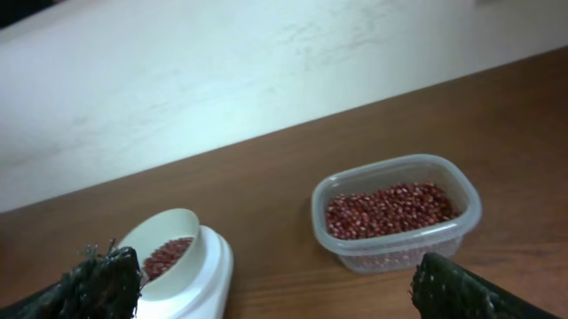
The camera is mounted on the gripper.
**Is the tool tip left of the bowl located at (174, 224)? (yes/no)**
No

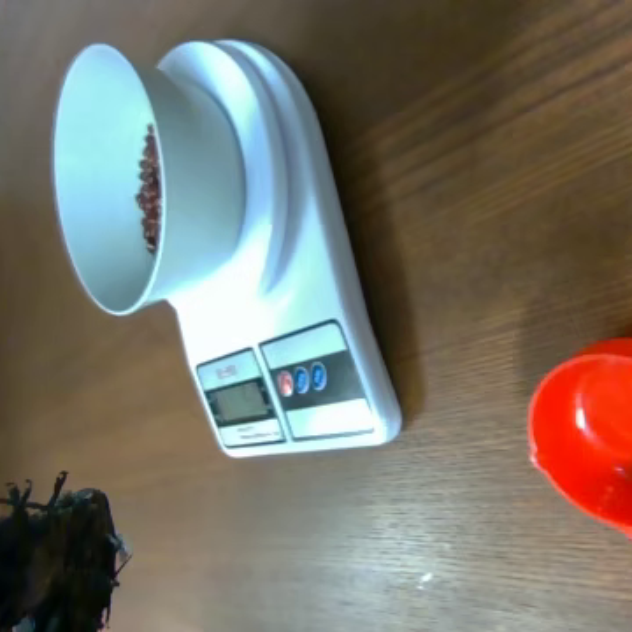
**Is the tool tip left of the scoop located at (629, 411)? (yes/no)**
Yes

